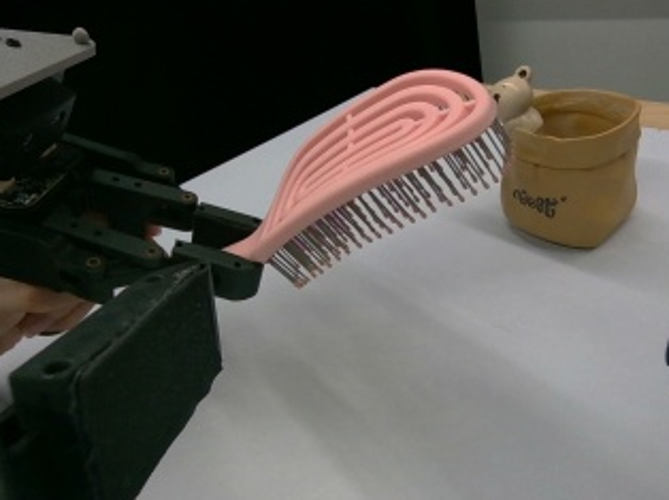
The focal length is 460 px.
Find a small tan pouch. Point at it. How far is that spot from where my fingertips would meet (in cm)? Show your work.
Where the fingertips would meet: at (435, 280), depth ≈ 11.2 cm
Small tan pouch: at (572, 164), depth ≈ 25.2 cm
Forward = object depth - fingertip depth = 25.2 - 11.2 = 14.0 cm
Right of the fingertips ≈ 8.6 cm
Down from the fingertips ≈ -5.3 cm
Straight-line distance = √(forward² + right² + down²) = √(14.0² + 8.6² + (-5.3)²) = 17.3 cm
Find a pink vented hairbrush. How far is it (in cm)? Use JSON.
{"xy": [376, 162], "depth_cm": 16.1}
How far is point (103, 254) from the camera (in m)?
0.19
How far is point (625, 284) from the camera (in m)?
0.26
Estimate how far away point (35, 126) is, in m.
0.18
